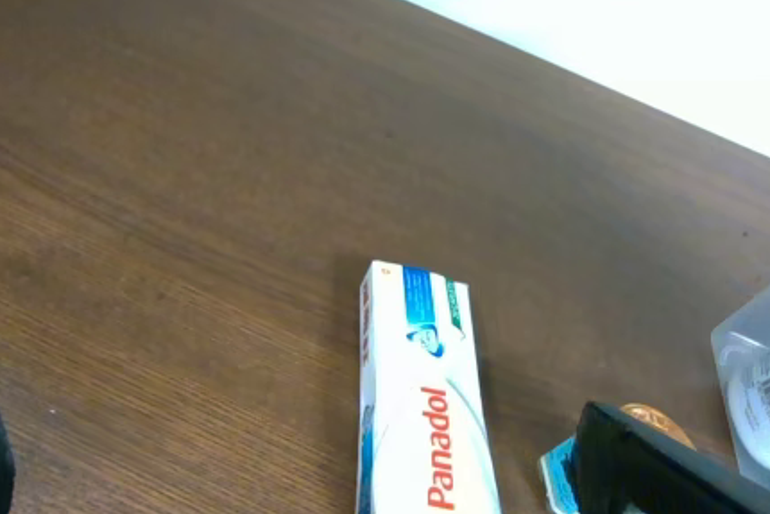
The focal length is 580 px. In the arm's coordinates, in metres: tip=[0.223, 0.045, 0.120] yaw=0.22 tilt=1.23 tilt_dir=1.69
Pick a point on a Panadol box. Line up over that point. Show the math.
Panadol box: pixel (428, 507)
Going straight down, the gripper lands: below the picture
Gap right in the picture ≈ 0.079 m
Gap up in the picture ≈ 0.031 m
Picture right, in the arm's axes = (cos(yaw), sin(yaw)) = (cos(0.22), sin(0.22)) = (0.976, 0.218)
Picture up, in the arm's axes = (-sin(yaw), cos(yaw)) = (-0.218, 0.976)
Move = gap right × picture right + gap up × picture up = 0.079 × (0.976, 0.218) + 0.031 × (-0.218, 0.976) = (0.070, 0.047) m
Goal = tip + move = (0.223, 0.045) + (0.070, 0.047) = (0.293, 0.092) m
Length of the move = √(0.070² + 0.047²) = 0.084 m
Lined up before the move (within 0.02 m)? 0.084 ≥ 0.02, so no
